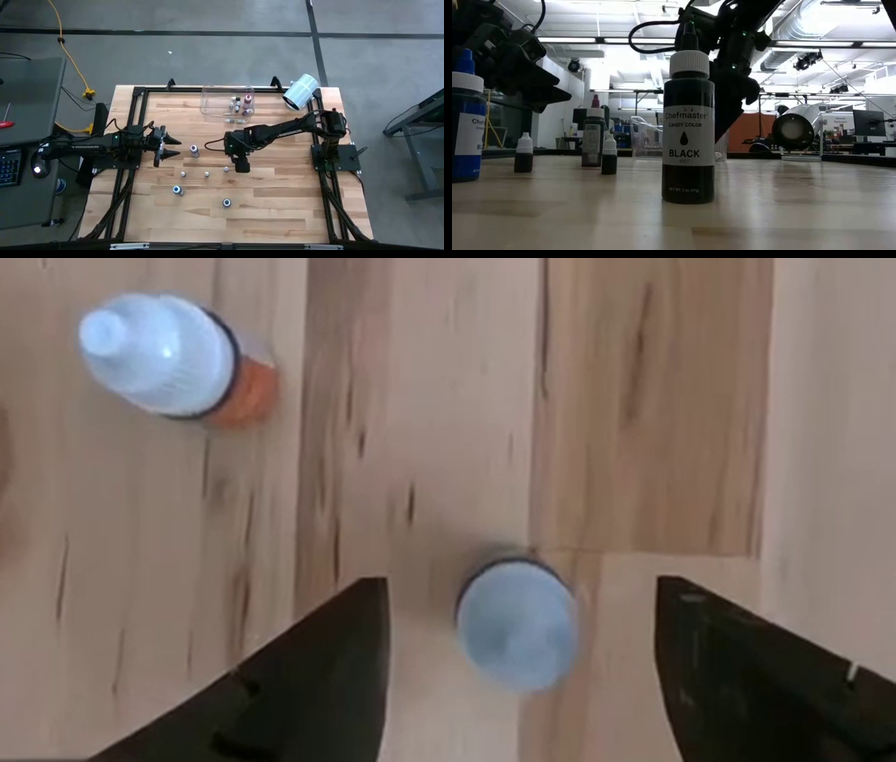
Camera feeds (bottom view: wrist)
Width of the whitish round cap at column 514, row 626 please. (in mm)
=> 17 millimeters
